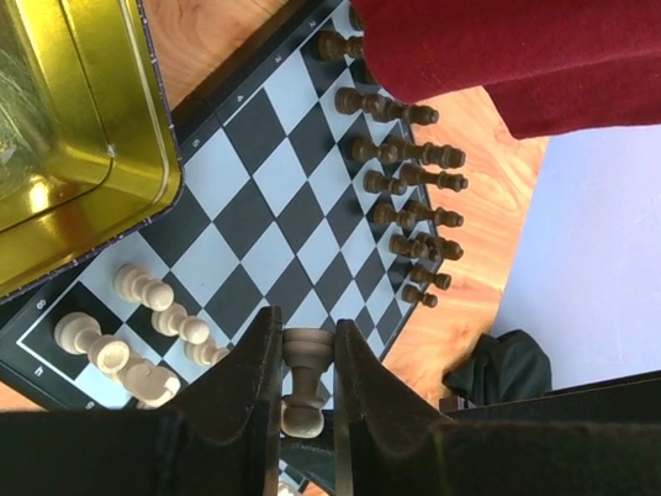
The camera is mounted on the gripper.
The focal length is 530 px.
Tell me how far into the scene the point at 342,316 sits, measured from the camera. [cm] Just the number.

37.6

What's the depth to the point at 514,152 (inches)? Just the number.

24.6

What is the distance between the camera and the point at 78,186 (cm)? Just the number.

20.9

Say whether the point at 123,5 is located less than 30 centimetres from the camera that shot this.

Yes

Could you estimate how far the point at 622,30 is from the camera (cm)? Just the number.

16.5

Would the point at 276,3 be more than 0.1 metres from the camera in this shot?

Yes

